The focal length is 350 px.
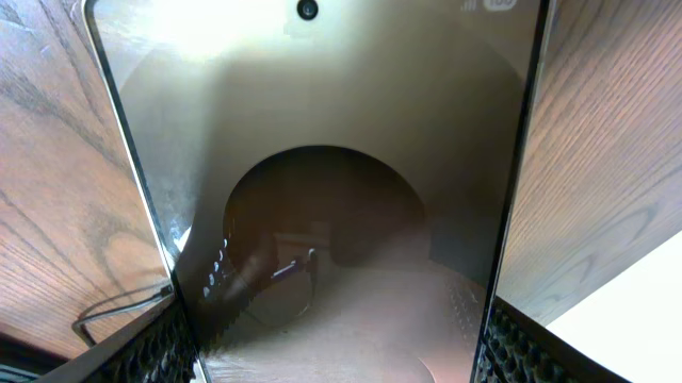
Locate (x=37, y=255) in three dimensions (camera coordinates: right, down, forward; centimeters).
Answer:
(-20.5, 4.3, 23.0)

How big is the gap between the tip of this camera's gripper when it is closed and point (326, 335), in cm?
0.7

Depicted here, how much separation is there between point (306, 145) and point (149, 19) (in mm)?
38

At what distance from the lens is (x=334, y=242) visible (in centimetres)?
8.3

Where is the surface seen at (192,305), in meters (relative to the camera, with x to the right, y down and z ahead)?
(-0.036, 0.027, 0.082)

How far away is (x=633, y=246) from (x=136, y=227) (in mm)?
541

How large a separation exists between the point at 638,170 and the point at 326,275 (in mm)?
320

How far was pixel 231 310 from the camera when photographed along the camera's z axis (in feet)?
0.283

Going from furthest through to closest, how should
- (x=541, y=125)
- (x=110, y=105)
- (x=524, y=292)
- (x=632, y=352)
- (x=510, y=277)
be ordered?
(x=632, y=352) > (x=524, y=292) > (x=510, y=277) > (x=541, y=125) > (x=110, y=105)

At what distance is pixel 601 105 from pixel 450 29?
20.6 cm

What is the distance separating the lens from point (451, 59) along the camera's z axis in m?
0.067

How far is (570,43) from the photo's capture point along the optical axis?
0.569 ft

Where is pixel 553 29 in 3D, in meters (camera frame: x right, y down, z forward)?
(0.101, -0.078, 0.165)

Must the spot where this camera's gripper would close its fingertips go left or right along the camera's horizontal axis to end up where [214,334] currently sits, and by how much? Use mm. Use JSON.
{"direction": "left", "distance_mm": 32}

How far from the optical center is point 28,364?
1.142 ft

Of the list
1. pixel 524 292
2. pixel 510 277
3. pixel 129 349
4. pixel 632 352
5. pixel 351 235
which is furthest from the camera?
pixel 632 352

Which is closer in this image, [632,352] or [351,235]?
[351,235]

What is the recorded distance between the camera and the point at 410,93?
0.229 feet

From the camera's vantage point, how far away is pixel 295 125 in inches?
2.82

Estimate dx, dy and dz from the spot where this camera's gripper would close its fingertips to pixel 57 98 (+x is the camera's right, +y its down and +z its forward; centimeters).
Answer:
(-12.3, -7.4, 5.3)

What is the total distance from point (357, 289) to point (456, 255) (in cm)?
2.5

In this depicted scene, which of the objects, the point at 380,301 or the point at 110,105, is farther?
the point at 110,105

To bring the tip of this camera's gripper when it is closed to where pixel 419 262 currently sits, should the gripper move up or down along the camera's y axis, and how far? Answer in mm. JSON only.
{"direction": "up", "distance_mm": 17}

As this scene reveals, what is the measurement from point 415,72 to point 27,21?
0.475 ft

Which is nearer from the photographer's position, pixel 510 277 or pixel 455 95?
pixel 455 95

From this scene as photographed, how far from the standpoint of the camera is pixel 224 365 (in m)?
0.089

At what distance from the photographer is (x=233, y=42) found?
65 mm
